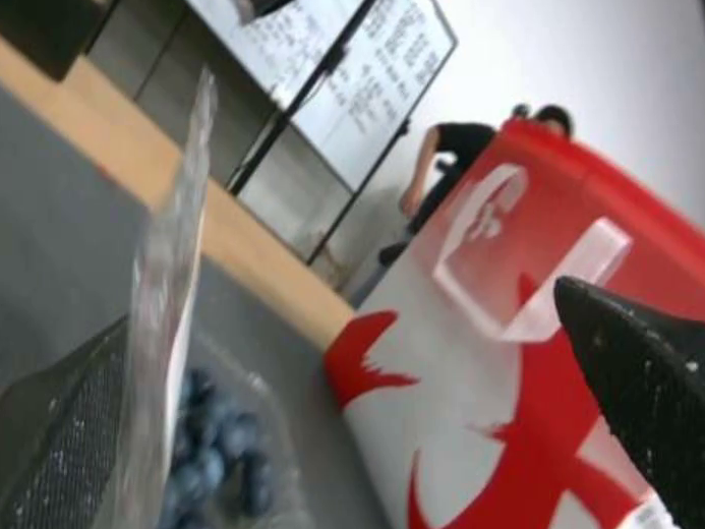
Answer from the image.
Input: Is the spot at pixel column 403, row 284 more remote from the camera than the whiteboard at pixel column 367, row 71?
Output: no
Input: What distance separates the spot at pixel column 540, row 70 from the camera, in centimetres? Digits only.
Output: 295.7
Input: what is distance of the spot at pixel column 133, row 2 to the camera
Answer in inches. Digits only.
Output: 89.4
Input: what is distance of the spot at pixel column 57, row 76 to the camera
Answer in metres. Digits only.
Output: 0.465
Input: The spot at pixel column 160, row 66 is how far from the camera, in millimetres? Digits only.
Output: 2426
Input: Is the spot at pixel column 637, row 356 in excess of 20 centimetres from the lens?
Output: no
